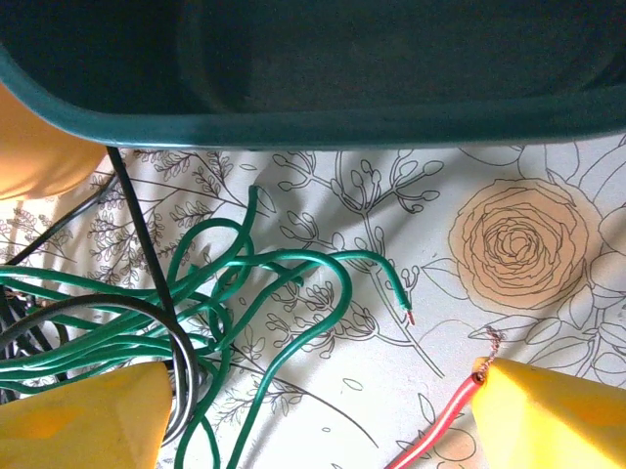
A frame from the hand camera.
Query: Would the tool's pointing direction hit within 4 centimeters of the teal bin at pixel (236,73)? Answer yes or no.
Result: no
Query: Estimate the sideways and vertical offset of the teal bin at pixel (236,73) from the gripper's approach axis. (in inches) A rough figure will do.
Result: left 1, up 3
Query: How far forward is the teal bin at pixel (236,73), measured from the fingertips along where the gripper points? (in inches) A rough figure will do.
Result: 3
